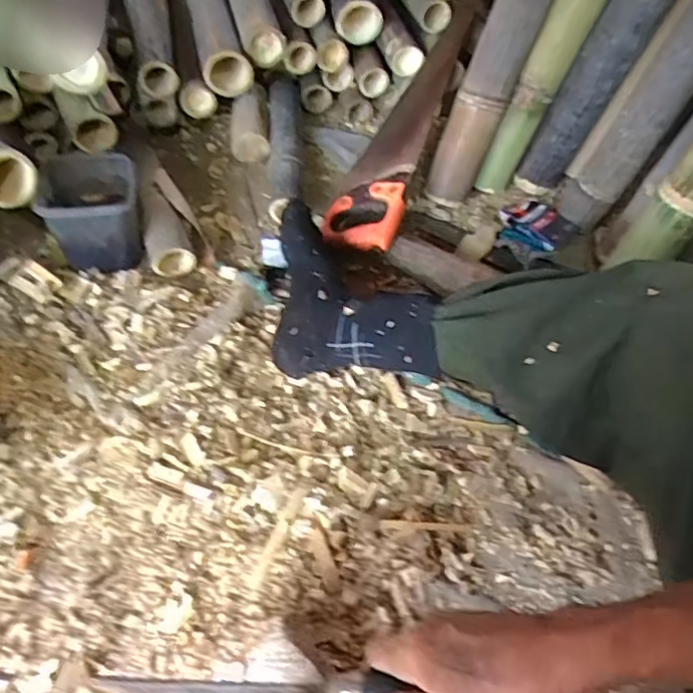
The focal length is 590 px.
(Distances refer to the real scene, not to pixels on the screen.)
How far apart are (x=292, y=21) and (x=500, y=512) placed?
784 mm

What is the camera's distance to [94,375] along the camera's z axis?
0.709 meters

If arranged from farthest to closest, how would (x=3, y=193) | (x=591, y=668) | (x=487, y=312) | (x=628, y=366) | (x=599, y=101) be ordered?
(x=599, y=101) > (x=3, y=193) > (x=487, y=312) > (x=628, y=366) > (x=591, y=668)

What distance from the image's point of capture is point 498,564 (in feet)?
2.003

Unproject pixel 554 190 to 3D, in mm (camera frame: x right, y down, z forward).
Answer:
(329, -249, 917)

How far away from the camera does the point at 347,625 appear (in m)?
0.568

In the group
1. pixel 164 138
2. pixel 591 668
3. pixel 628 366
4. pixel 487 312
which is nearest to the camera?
pixel 591 668

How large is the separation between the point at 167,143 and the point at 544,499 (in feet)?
2.594

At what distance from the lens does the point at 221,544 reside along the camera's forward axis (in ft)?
1.988

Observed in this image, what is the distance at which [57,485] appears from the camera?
633mm

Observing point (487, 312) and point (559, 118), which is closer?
point (487, 312)

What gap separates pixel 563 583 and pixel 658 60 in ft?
2.064

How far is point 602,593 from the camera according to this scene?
0.592 metres

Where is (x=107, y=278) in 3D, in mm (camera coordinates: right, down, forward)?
(-310, -90, 782)

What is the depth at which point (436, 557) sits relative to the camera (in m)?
0.606

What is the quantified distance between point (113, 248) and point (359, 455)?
1.361 ft

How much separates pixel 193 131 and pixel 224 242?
26.4cm

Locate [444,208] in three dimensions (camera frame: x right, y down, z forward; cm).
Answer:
(15.1, -21.3, 89.4)

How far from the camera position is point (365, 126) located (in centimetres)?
102.8

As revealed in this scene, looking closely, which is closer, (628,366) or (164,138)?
(628,366)

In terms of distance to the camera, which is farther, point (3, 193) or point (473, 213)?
point (473, 213)

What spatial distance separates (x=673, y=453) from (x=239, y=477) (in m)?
0.417

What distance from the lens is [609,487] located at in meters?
0.645
